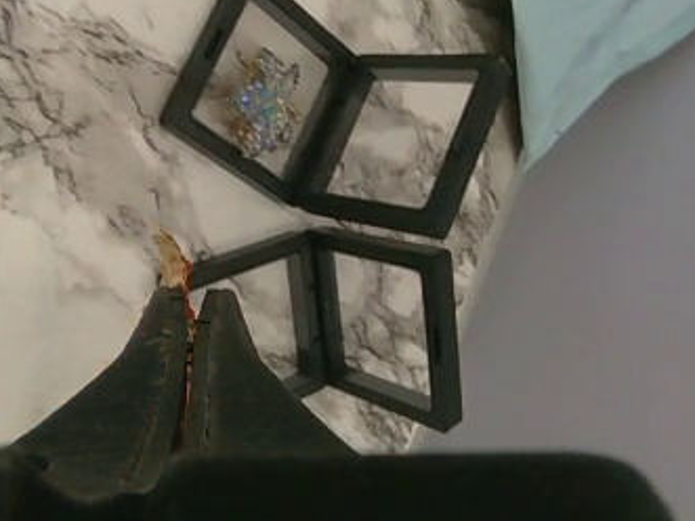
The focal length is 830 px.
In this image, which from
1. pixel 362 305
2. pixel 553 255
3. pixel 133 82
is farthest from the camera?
pixel 553 255

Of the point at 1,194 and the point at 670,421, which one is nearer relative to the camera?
the point at 1,194

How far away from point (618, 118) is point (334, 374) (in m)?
0.24

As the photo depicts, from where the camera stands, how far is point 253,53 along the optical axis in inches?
12.45

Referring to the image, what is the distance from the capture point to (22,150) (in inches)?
10.17

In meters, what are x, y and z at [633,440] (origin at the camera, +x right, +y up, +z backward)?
(0.132, -0.083, -0.415)

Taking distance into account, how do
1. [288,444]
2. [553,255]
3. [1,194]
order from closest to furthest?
[288,444] → [1,194] → [553,255]

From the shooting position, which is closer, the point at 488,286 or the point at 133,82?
the point at 133,82

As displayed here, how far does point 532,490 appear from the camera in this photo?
3.5 cm

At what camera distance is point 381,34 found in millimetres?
364

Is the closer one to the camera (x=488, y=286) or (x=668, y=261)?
(x=668, y=261)

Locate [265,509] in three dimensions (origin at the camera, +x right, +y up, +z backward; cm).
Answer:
(-0.3, -1.0, -3.3)

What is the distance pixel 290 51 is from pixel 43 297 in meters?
0.14

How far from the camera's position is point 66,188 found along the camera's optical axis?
0.891ft

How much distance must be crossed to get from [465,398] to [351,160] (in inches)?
6.76

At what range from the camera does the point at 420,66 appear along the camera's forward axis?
12.39 inches

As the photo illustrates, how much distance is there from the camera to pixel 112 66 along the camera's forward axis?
0.28m

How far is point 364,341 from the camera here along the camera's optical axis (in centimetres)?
38.7

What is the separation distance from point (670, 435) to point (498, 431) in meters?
0.09

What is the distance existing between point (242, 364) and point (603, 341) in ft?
1.20

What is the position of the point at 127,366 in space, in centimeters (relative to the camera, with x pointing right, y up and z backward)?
(-2.8, -1.3, -10.3)

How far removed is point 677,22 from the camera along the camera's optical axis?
18.25 inches
